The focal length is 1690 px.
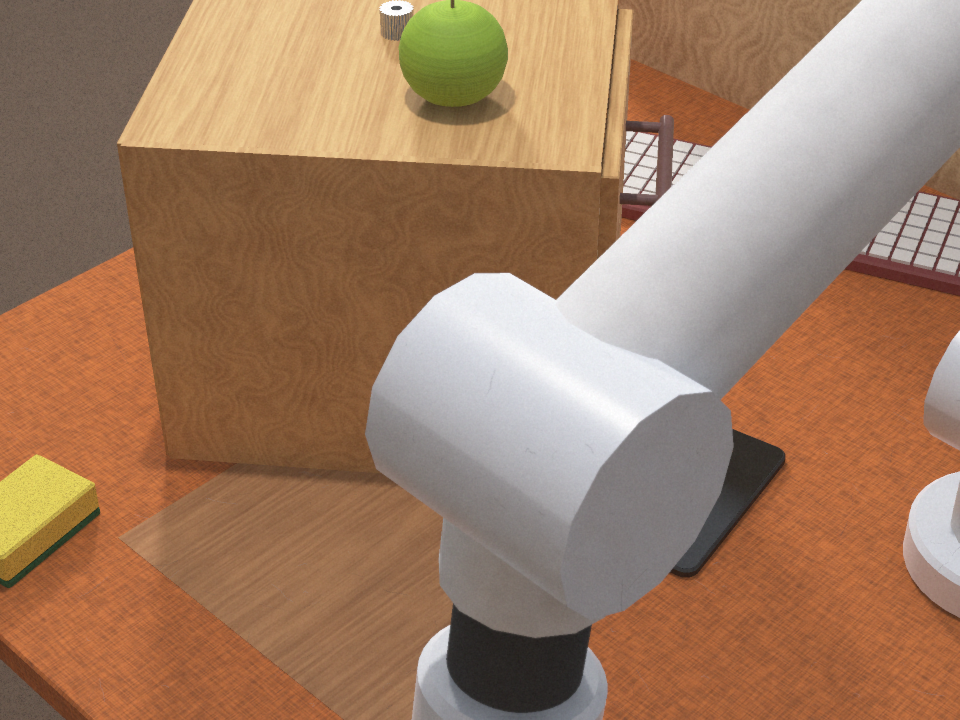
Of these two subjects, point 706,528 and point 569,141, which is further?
point 706,528

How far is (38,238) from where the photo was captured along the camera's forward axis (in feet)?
8.93

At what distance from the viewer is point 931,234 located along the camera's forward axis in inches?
57.56

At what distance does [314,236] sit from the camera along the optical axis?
112.2 centimetres

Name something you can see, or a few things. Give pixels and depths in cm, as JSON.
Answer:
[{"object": "sponge", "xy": [40, 514], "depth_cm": 117.2}]

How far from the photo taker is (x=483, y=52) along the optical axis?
1.09 meters

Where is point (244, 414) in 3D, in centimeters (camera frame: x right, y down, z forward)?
(-17.1, 4.0, 122.7)

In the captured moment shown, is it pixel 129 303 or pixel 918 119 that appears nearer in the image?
pixel 918 119

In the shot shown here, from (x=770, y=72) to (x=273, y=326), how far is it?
667 mm

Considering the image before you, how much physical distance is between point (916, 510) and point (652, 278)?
56.8 cm

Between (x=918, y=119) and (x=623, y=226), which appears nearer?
(x=918, y=119)

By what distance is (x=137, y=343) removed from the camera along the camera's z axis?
1.37 meters

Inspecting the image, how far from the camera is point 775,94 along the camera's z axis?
719 millimetres

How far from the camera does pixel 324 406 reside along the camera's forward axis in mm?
1214

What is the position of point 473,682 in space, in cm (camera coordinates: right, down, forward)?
(-0.3, 13.6, 71.3)

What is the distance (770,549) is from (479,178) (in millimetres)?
339

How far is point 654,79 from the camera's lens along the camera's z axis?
67.42 inches

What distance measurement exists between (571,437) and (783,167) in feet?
0.51
